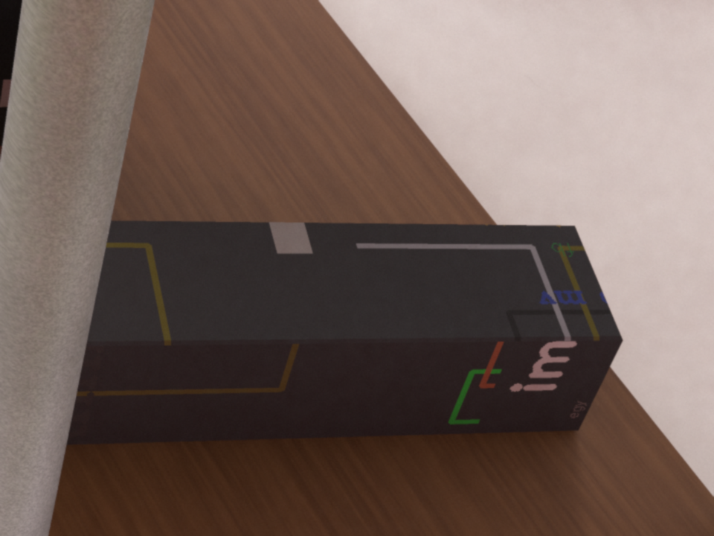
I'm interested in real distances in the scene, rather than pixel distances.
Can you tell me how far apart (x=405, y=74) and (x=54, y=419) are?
37.4 cm

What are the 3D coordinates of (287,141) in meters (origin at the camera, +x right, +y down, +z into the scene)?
(-0.022, -0.040, 0.584)

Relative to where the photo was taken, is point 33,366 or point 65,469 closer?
point 33,366

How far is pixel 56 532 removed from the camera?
0.460 metres

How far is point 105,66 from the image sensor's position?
236 mm

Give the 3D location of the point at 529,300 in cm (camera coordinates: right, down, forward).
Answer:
(4.6, 0.9, 50.0)

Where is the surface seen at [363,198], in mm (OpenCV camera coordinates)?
(2, -21, 574)

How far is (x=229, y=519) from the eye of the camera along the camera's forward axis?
475 mm

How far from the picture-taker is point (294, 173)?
575 millimetres

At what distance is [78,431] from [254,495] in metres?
0.048

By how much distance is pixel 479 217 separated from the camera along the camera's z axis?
1.903ft

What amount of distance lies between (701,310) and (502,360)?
0.405ft

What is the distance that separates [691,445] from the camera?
1.805ft

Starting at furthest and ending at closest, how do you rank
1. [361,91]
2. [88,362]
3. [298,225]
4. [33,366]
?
1. [361,91]
2. [298,225]
3. [88,362]
4. [33,366]

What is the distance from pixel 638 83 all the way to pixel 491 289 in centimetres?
19.9

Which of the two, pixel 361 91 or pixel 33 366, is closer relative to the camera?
pixel 33 366

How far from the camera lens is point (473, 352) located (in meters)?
0.488

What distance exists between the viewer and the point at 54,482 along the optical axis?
0.988 ft

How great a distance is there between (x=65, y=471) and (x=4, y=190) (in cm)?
22.8

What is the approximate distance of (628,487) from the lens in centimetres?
51.5

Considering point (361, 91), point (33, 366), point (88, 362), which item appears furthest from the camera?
point (361, 91)

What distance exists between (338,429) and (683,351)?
0.134 meters
